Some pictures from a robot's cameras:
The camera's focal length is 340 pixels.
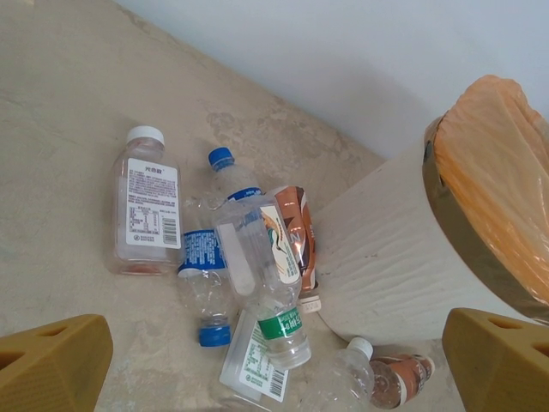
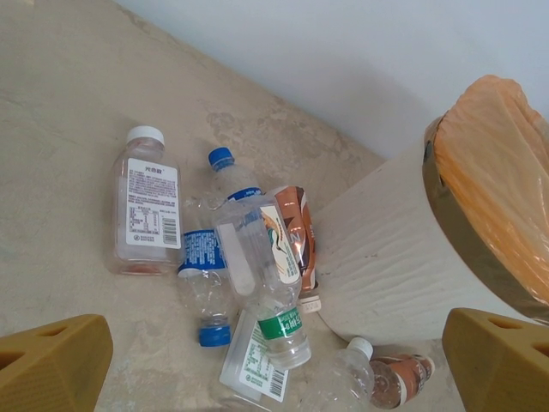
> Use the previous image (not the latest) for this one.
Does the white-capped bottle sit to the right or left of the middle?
left
